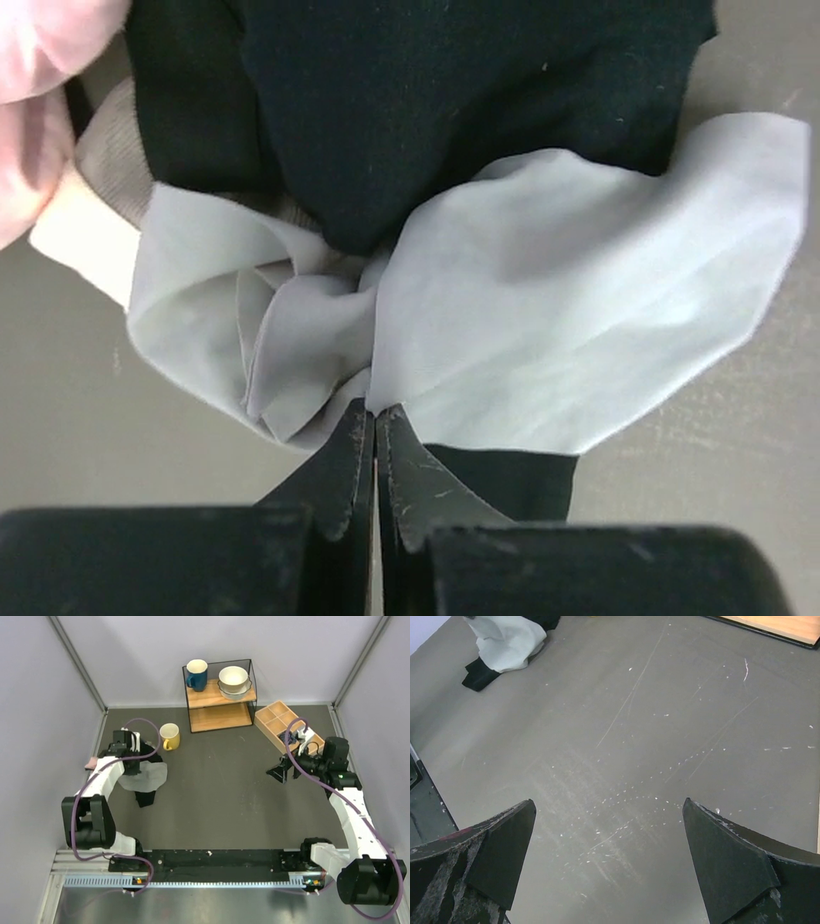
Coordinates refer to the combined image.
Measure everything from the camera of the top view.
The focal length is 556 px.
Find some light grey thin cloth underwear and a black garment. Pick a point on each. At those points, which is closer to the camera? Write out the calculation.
Light grey thin cloth underwear: pixel (550, 314), depth ≈ 14.4 cm
Black garment: pixel (452, 98), depth ≈ 11.8 cm
Comparison: 11.8 < 14.4
Closer to the camera: black garment
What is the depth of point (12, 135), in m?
0.168
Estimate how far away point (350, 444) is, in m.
0.108
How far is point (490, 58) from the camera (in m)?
0.116
